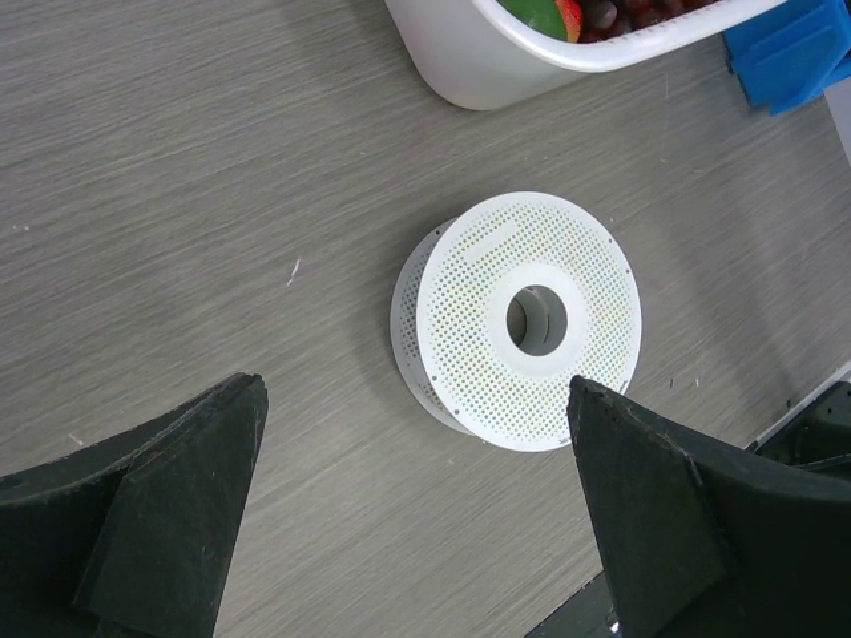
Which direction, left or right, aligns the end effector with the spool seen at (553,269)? right
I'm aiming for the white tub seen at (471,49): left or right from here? right
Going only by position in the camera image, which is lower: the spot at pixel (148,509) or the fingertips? the spot at pixel (148,509)
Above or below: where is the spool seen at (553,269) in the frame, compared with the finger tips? above
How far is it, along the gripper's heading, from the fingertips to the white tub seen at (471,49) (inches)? 11
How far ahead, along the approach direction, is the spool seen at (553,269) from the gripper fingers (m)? 0.21
